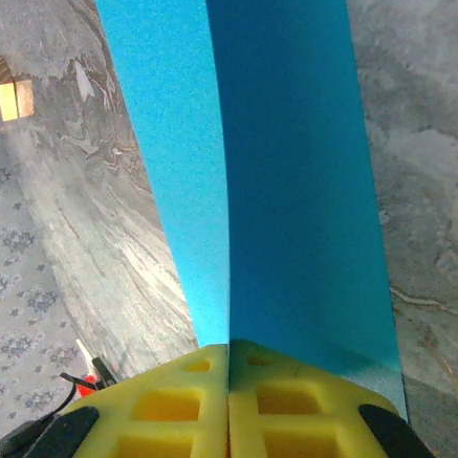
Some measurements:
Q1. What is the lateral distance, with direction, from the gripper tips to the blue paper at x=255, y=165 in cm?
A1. 0.4 cm right

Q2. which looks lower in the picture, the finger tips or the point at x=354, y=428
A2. The point at x=354, y=428

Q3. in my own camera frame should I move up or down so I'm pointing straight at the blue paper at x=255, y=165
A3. Up

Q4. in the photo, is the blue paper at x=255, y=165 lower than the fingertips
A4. No

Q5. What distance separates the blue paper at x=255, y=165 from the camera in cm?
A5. 7.2 cm

